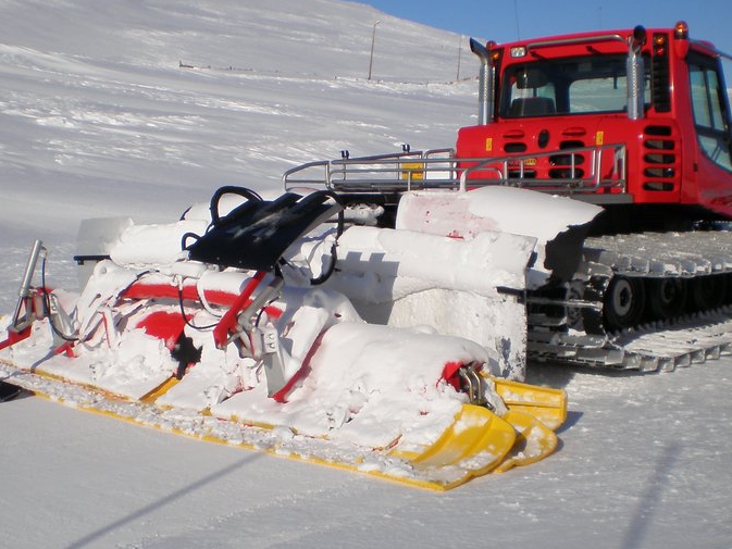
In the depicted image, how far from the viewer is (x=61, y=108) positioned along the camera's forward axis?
1048 inches

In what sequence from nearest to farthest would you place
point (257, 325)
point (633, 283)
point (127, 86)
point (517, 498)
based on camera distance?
point (517, 498)
point (257, 325)
point (633, 283)
point (127, 86)

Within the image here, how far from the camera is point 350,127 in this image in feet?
98.2

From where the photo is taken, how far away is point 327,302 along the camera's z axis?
542 centimetres

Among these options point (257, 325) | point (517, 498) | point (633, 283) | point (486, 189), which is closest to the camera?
point (517, 498)

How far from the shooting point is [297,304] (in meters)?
5.35

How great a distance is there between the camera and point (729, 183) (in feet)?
27.1

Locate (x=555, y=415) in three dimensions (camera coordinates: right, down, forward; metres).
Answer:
(0.88, 0.66, 4.68)

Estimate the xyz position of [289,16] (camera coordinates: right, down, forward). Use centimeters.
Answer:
(-547, -1851, 7084)

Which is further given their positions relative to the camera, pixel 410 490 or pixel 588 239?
pixel 588 239

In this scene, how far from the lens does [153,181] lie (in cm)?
1914

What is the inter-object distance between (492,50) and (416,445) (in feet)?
16.2

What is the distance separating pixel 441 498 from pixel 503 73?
5153 mm

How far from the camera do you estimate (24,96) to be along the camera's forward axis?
91.6 ft

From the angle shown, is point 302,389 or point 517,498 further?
point 302,389

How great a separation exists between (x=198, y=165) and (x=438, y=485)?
18.3 meters

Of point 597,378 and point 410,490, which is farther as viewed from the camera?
point 597,378

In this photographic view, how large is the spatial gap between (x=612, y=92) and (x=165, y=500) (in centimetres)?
509

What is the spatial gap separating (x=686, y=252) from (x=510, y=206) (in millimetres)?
1468

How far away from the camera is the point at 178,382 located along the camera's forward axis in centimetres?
547

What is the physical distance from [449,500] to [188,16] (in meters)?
62.7

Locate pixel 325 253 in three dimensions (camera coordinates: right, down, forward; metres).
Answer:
(-0.24, -0.13, 6.02)

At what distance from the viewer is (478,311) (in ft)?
17.5
